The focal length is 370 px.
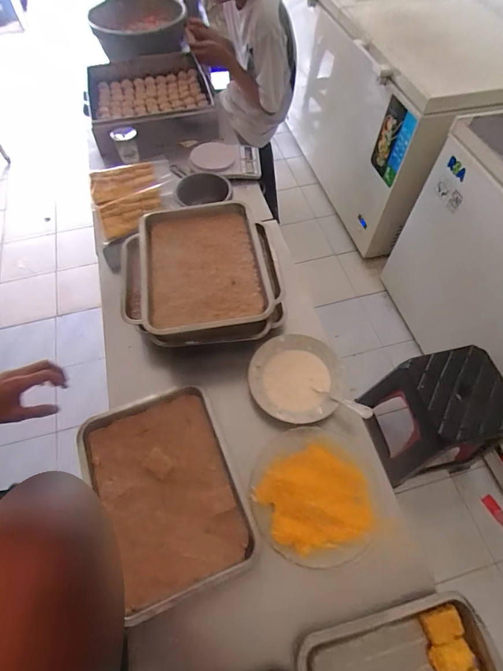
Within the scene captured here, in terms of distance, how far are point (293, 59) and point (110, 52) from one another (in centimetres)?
70.4

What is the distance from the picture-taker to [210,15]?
196.1 centimetres

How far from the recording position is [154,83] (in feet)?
4.324

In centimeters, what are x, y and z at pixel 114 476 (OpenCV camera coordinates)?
(-25.4, 26.1, 67.6)

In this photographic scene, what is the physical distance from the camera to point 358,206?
1.977 metres

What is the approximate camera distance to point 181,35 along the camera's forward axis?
1.414m

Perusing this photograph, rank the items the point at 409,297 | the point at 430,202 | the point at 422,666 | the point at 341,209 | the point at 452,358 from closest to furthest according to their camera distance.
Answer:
the point at 422,666
the point at 452,358
the point at 430,202
the point at 409,297
the point at 341,209

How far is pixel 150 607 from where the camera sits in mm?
567

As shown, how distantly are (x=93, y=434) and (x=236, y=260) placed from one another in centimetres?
46.1

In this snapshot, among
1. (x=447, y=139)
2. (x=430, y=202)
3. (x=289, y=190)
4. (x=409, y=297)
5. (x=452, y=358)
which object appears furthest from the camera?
(x=289, y=190)

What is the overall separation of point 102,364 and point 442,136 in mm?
1757

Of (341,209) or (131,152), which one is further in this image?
(341,209)

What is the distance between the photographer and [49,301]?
6.353 feet

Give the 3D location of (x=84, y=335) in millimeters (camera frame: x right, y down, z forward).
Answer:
(-825, -1, 1803)

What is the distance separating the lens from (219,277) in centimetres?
78.1

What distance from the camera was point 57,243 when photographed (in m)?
2.053

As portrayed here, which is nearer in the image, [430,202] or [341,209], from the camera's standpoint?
[430,202]

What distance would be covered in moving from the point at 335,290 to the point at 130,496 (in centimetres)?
155.5

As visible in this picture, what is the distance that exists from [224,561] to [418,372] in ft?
2.629

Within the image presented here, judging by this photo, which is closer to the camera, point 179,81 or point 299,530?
point 299,530

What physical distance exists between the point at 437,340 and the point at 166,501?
147.2cm

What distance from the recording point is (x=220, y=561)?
0.602 metres

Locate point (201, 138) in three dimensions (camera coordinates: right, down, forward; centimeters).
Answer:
(-16.9, -66.5, 123.6)
